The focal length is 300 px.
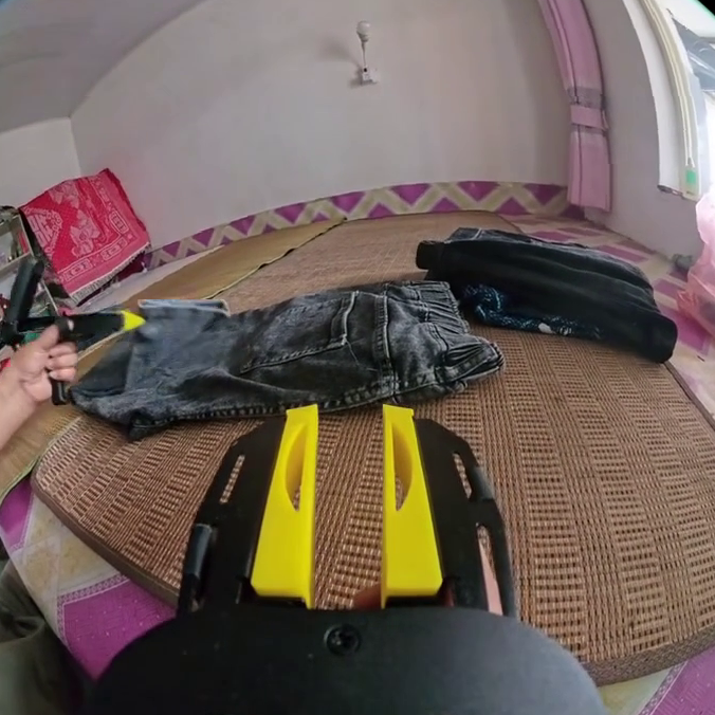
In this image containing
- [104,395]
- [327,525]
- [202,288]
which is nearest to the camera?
[327,525]

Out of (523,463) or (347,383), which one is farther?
(347,383)

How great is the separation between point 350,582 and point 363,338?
1.351ft

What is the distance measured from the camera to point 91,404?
652mm

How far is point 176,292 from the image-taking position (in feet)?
5.308

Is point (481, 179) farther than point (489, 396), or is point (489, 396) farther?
point (481, 179)

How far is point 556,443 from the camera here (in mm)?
384

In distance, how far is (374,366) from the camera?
0.518 metres

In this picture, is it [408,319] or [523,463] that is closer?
[523,463]

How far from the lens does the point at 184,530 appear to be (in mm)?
352

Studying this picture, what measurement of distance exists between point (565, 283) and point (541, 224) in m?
1.791

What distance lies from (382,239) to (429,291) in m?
1.084

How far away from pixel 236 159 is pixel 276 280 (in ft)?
8.631

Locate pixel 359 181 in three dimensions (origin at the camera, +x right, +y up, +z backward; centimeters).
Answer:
(2.3, 173.4, -272.8)

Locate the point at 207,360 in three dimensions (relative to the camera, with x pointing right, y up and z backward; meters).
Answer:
(-0.376, 0.004, -0.704)

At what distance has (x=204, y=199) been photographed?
10.420 feet

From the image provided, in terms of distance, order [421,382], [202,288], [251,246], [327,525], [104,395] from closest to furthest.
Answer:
[327,525], [421,382], [104,395], [202,288], [251,246]

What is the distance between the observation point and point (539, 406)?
45.9cm

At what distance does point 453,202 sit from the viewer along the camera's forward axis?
2597 mm

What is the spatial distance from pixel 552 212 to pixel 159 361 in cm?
320.0

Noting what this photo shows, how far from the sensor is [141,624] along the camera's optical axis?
0.747ft

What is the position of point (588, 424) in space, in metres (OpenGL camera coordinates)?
(0.383, -0.093, -0.400)

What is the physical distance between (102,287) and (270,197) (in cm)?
256.2
